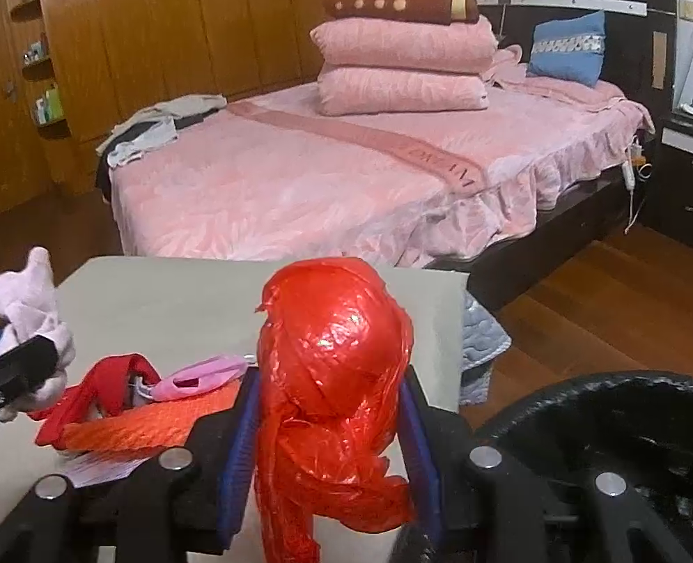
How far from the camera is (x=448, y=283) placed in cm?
49.2

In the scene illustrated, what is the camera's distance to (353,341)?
0.355 feet

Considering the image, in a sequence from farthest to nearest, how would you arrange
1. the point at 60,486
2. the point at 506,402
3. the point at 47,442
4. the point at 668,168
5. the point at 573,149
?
the point at 668,168
the point at 573,149
the point at 506,402
the point at 47,442
the point at 60,486

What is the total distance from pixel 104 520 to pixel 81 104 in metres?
3.295

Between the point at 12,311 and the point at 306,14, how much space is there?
3.720 meters

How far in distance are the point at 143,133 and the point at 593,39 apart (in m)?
1.963

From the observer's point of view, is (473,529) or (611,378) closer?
(473,529)

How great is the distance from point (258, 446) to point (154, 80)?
3.319 metres

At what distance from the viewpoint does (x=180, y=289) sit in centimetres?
52.9

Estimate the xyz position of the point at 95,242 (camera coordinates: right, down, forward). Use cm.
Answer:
(-136.2, -20.3, 204.0)

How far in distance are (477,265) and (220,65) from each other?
285.5 cm

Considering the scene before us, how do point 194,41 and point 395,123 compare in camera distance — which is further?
point 194,41

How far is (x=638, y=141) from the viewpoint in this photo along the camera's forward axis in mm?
1341

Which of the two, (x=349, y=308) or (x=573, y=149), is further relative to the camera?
(x=573, y=149)

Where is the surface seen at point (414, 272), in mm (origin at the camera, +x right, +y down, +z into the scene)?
(81, -11, 507)

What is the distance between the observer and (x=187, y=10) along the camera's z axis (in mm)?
2569

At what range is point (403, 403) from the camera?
106 millimetres

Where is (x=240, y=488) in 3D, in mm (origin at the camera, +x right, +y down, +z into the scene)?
(-22, 45, 82)

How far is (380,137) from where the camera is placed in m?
1.146

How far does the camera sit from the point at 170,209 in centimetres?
87.3

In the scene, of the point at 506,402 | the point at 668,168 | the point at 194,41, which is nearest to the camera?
the point at 506,402

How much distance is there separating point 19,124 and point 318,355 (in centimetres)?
386.0

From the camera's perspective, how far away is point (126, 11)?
2.314m
